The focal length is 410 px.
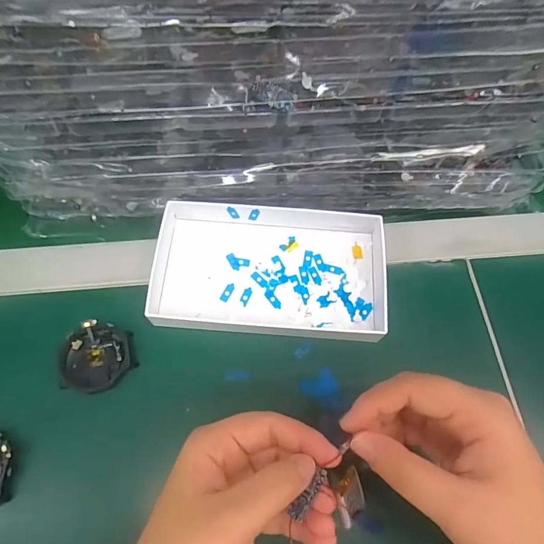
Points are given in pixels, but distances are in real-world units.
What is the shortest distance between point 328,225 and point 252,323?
10.3cm

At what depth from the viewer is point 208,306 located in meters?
0.319

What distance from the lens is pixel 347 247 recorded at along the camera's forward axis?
1.125 feet

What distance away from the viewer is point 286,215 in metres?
0.339

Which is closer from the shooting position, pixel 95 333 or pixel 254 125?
pixel 254 125

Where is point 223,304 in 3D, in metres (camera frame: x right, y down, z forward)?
(-0.038, 0.026, 0.320)

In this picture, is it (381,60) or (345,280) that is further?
(345,280)

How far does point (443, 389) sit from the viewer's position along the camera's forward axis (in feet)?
0.661

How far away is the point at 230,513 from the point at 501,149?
332 millimetres

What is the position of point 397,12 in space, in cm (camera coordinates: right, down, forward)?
(6.7, -13.8, 21.8)

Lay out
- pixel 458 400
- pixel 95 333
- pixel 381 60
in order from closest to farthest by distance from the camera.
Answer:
1. pixel 458 400
2. pixel 381 60
3. pixel 95 333

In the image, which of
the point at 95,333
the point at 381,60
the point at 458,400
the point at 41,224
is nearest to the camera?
the point at 458,400

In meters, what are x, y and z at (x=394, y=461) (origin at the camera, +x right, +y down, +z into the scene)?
(0.058, 0.090, 0.195)

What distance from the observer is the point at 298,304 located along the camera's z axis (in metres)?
0.323

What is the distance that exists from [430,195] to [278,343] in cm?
18.5

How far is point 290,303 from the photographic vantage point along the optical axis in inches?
12.72

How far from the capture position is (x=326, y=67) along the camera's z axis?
0.249 m

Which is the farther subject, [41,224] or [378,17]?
[41,224]

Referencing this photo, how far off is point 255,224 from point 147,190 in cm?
9.2

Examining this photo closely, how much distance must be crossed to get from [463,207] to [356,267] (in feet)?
0.401

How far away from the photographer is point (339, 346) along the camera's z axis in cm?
30.9

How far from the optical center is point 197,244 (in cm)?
34.0

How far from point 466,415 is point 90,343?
0.252m
